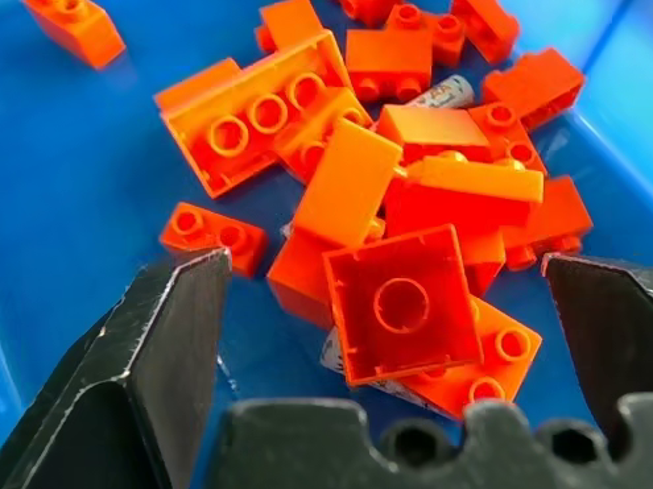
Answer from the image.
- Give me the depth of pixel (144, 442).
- About 6.4 cm
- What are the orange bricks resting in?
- They are resting in a blue container.
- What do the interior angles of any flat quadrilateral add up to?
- 360 degrees
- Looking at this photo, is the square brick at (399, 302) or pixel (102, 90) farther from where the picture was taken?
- Pixel (102, 90)
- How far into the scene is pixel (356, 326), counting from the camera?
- About 12.8 cm
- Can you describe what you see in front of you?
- I see a pile of orange toy bricks lying at different angles in a blue container, with a few set apart from the rest. A couple of pale printed objects are partly hidden among the bricks. The dark fingers of my gripper are visible at the lower left and right.
